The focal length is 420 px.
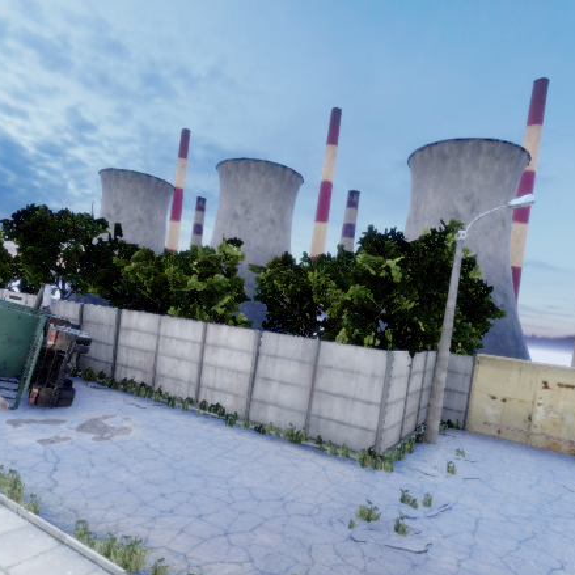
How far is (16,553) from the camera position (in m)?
6.35

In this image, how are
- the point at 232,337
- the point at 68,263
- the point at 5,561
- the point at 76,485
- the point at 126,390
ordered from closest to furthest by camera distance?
the point at 5,561 → the point at 76,485 → the point at 232,337 → the point at 126,390 → the point at 68,263

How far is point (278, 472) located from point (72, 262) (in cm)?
2268

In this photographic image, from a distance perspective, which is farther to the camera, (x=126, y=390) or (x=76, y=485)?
(x=126, y=390)

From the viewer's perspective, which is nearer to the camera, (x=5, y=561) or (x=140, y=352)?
(x=5, y=561)

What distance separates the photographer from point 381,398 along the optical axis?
1424 centimetres

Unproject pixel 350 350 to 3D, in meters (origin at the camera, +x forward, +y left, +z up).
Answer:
(15.04, -2.27, -2.37)

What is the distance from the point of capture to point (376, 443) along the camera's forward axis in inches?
553

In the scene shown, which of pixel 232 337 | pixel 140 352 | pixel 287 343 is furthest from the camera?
pixel 140 352

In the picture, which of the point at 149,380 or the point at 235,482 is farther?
the point at 149,380

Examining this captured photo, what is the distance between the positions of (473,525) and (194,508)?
6.75 m

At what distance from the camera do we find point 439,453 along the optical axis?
1569 centimetres

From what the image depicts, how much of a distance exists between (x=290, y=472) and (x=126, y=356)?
12282mm

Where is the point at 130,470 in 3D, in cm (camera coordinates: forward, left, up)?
(1022, 405, -476)

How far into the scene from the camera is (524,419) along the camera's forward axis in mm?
19392

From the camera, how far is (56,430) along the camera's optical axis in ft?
41.1

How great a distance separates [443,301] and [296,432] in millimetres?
9580

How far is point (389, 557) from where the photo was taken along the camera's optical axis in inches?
306

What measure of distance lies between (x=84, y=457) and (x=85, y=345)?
18.6ft

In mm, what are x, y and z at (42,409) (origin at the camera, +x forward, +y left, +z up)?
(14516, 8831, -4453)

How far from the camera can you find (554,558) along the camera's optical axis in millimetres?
8624

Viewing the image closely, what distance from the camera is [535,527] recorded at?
10.1 metres

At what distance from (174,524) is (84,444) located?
5198 mm
